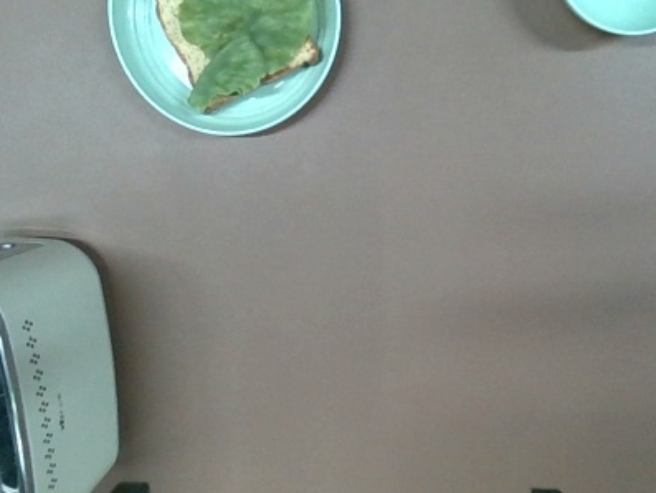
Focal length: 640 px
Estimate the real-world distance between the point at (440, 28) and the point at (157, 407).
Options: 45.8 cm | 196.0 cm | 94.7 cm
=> 45.8 cm
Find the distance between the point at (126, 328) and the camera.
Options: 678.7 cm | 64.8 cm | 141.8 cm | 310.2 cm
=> 64.8 cm
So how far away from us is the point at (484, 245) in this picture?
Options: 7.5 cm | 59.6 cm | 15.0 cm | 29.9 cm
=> 59.6 cm
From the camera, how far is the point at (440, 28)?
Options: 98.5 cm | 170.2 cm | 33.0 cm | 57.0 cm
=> 57.0 cm
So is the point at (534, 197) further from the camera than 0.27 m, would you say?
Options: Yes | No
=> Yes
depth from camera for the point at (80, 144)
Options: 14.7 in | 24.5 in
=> 24.5 in
